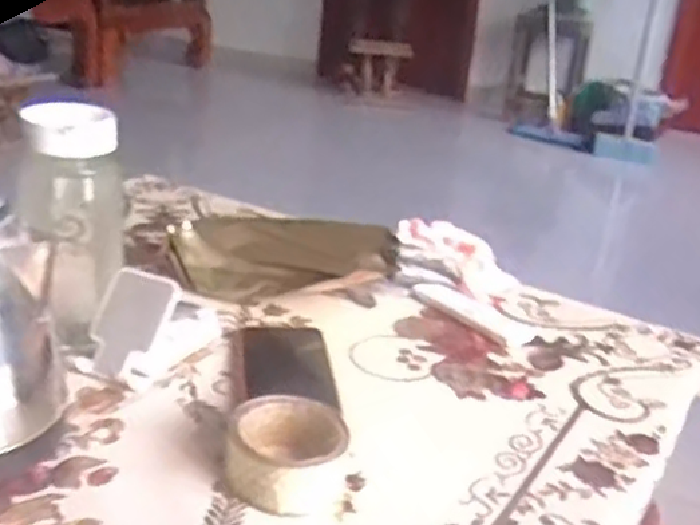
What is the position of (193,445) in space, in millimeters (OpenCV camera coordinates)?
(-119, 139, 660)

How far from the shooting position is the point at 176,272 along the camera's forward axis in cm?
91.4

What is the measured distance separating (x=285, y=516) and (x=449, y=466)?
0.478ft

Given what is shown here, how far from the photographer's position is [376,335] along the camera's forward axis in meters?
0.864

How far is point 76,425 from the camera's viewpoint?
662 millimetres

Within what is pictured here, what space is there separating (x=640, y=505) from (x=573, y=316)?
0.339 meters

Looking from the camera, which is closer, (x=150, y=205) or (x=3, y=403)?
(x=3, y=403)

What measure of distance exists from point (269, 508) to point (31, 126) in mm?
358

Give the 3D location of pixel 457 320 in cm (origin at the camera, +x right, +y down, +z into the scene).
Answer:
(11.2, 6.1, 90.6)

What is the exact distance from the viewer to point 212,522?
57.8 centimetres

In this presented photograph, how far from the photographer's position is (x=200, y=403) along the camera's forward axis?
0.708 metres

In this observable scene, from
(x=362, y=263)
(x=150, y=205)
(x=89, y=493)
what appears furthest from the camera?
(x=150, y=205)

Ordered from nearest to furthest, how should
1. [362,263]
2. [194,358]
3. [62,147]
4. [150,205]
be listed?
1. [62,147]
2. [194,358]
3. [362,263]
4. [150,205]

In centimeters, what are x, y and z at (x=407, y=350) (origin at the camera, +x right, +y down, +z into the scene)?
(5.6, 8.5, 83.9)

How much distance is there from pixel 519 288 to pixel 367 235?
207 millimetres

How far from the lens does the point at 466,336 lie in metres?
0.880

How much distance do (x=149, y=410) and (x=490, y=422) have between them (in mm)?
284

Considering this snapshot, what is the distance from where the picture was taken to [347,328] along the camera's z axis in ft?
2.817

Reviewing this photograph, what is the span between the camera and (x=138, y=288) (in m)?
0.754

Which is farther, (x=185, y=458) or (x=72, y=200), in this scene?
(x=72, y=200)

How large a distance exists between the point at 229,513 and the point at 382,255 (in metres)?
0.360

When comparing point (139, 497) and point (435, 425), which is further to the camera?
point (435, 425)

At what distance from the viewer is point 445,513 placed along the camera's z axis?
2.030ft
